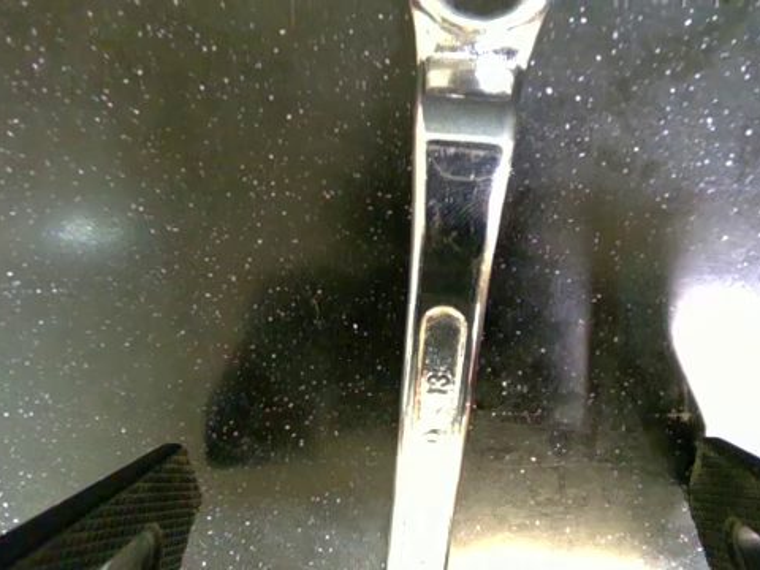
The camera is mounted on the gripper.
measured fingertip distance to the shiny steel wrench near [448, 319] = 3 centimetres.
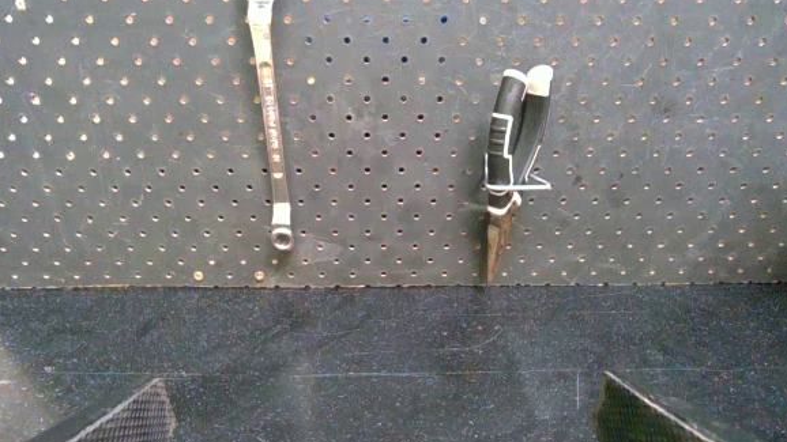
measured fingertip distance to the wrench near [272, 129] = 25 centimetres.
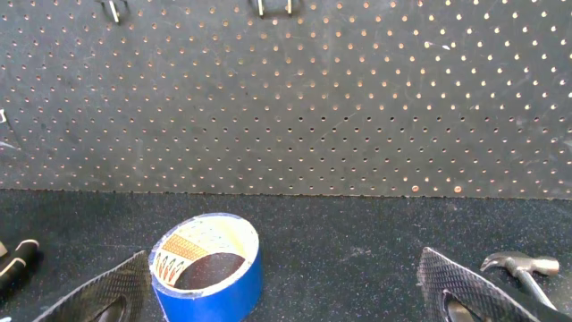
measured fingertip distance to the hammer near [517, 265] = 27 centimetres.
